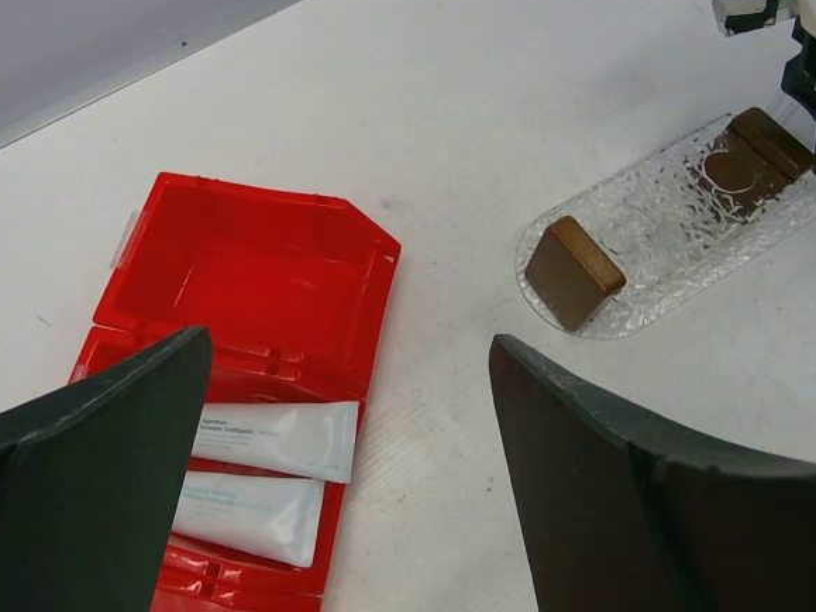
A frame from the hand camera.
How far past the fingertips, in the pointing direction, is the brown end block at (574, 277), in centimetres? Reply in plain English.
Along the tool axis, the brown end block at (574, 277) sits beyond the tool tip by 15.2 cm.

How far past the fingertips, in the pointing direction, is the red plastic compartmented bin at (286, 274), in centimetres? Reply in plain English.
Along the tool axis, the red plastic compartmented bin at (286, 274) sits beyond the tool tip by 20.1 cm.

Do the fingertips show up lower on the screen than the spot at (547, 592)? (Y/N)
N.

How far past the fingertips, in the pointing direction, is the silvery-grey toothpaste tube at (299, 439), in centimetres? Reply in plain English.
Along the tool axis, the silvery-grey toothpaste tube at (299, 439) sits beyond the tool tip by 5.9 cm.

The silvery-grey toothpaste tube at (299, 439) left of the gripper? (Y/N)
Y

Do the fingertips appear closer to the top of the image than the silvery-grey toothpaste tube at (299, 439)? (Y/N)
Y.

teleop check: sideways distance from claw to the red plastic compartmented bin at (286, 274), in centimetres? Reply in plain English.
Centering the tool tip on the red plastic compartmented bin at (286, 274) calls for a sideways translation of 6.1 cm left.

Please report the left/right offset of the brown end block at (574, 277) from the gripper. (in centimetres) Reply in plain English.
Measured left/right from the fingertips, the brown end block at (574, 277) sits 13.9 cm right.

